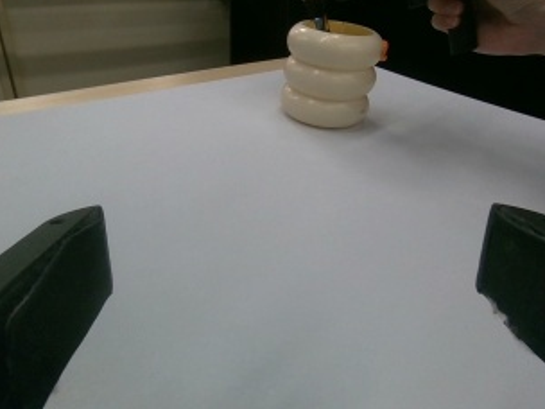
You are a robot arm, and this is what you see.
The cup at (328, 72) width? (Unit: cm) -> 9.8 cm, roughly.
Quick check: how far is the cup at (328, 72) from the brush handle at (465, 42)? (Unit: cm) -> Estimated: 13.2 cm.
